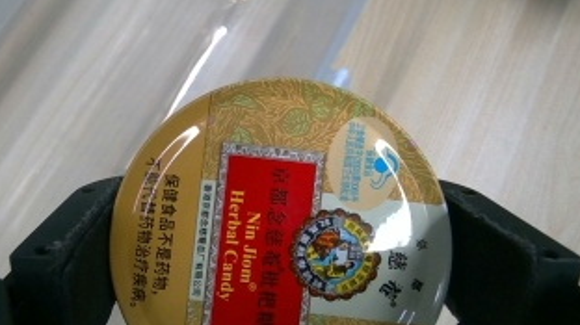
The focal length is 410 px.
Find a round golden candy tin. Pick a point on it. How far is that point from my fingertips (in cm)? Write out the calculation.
Where the fingertips would meet: at (270, 203), depth ≈ 11.4 cm
Round golden candy tin: at (281, 251), depth ≈ 7.9 cm
Ahead = object depth - fingertip depth = 7.9 - 11.4 = -3.5 cm
Right of the fingertips ≈ -0.1 cm
Down from the fingertips ≈ 0.7 cm
Total distance = √(ahead² + right² + down²) = √((-3.5)² + (-0.1)² + 0.7²) = 3.6 cm
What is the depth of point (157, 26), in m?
0.266
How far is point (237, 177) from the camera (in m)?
0.080
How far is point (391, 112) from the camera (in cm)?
25.3
